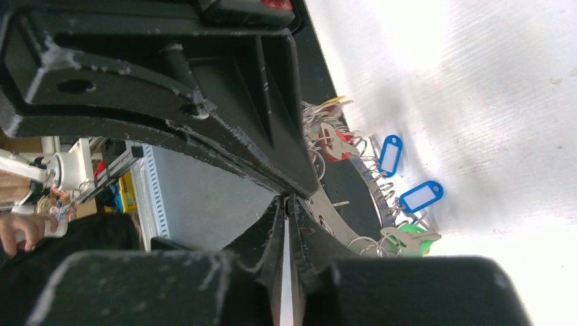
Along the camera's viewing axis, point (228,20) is 10.6 centimetres out.
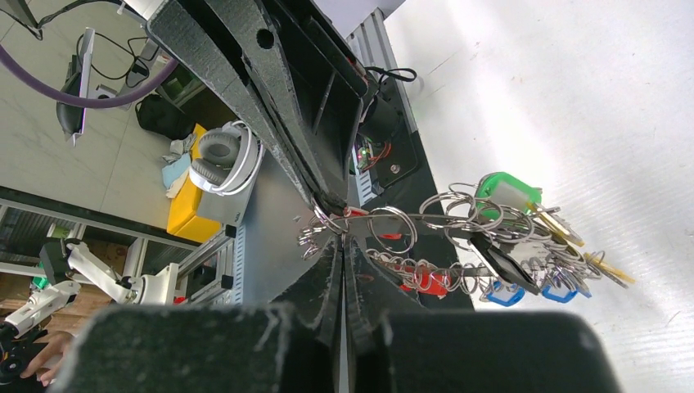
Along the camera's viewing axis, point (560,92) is 38.1 centimetres out.
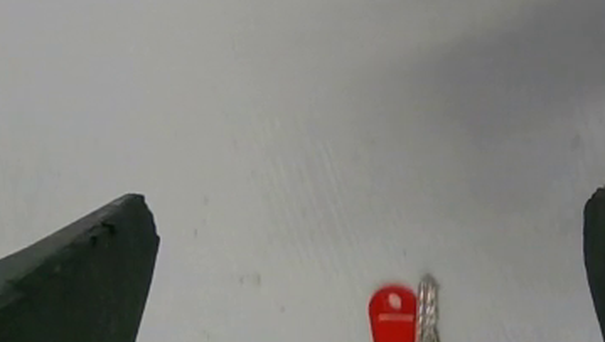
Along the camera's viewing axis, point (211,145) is 30.2 centimetres out.
